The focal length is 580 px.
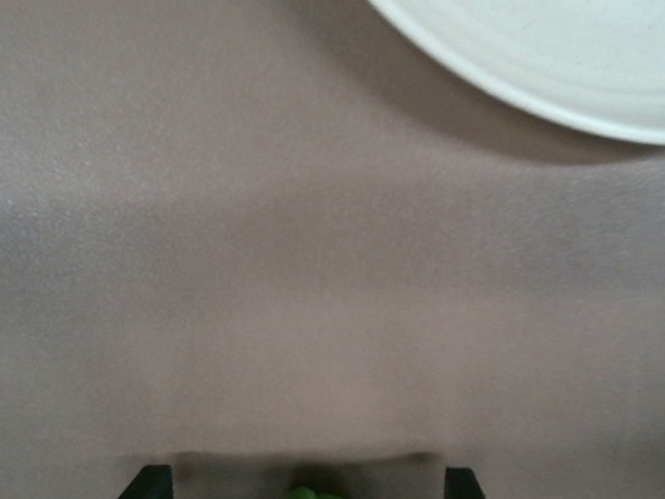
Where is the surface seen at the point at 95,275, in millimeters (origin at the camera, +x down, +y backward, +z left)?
(7, -150, 62)

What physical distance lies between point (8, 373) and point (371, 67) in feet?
0.408

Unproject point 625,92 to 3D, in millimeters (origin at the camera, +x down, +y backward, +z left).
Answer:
(-37, -138, -70)

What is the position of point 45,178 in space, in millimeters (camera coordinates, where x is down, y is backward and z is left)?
(-18, -149, 73)

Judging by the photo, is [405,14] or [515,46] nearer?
[405,14]

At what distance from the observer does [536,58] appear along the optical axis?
13.9cm

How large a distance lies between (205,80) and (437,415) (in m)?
0.106

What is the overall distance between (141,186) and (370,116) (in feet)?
0.200

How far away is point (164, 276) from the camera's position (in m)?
0.151

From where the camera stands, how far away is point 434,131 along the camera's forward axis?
14.9 cm

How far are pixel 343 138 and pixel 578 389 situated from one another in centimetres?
9.3

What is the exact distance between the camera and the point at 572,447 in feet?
0.510

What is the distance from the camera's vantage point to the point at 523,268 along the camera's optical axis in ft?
0.498

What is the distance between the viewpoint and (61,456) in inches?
6.04

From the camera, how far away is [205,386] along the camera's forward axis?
0.153m

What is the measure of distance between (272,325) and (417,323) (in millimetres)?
39

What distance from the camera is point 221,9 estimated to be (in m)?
0.146

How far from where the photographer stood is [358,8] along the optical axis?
5.78 inches

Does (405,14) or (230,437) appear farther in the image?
(230,437)

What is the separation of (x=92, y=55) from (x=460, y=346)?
120mm
